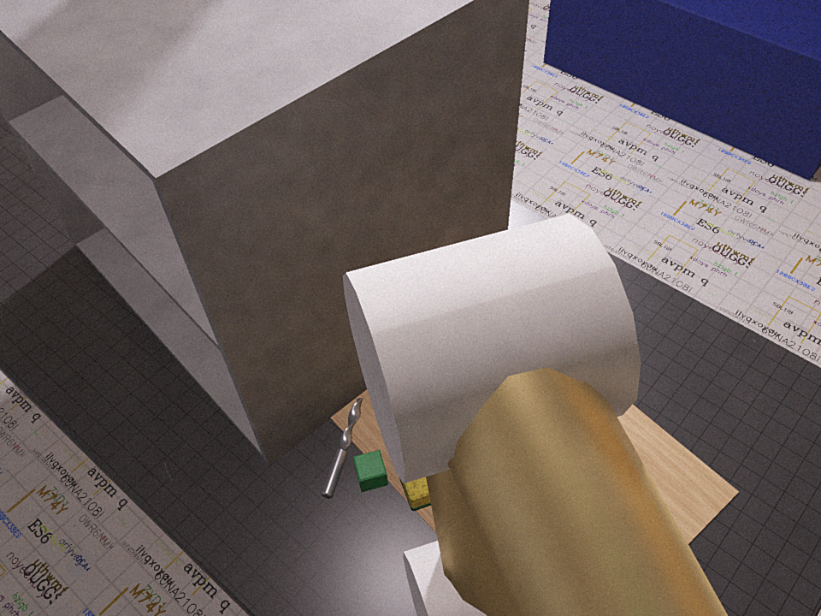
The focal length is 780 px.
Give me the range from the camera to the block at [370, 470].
The camera is 70.5 centimeters from the block at [370, 470].
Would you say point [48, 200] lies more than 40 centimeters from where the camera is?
yes
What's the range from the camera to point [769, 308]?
Its depth is about 160.2 centimeters.
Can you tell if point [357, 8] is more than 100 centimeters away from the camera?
no
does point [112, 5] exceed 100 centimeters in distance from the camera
no
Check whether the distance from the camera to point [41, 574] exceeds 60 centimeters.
yes
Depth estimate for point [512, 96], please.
Close to 65.7 centimeters.
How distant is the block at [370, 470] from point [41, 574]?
~89.9 centimeters
